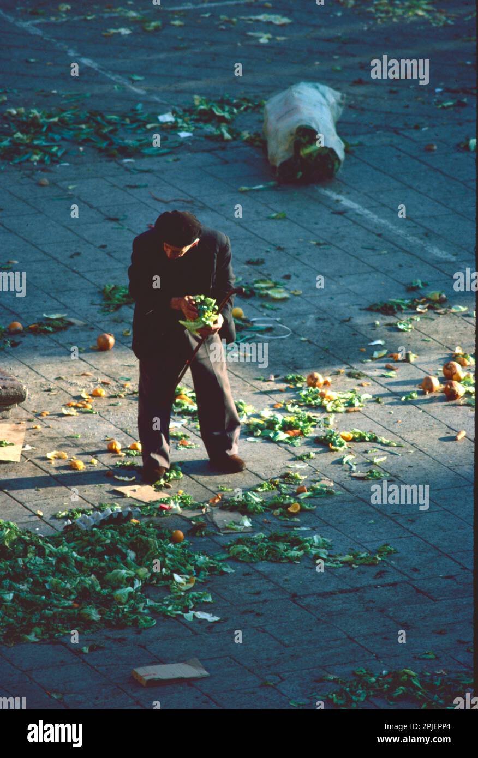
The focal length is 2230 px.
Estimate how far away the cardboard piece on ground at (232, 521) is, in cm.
1437.5
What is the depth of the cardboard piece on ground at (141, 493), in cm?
1502.3
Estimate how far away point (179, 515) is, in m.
14.48
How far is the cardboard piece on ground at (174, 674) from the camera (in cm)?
1093.7
